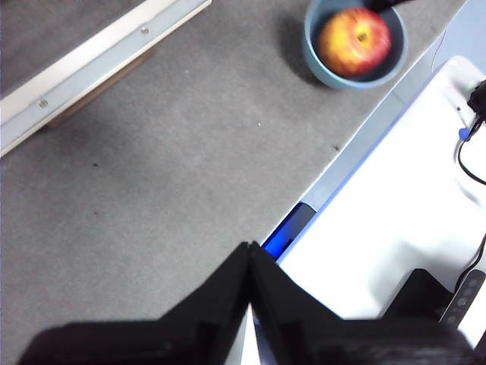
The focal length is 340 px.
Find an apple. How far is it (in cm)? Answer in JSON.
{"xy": [355, 39], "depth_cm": 38.6}
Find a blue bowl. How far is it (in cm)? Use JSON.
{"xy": [321, 71], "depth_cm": 39.4}
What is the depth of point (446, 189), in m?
0.438
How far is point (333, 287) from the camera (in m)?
0.380
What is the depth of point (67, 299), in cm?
32.5
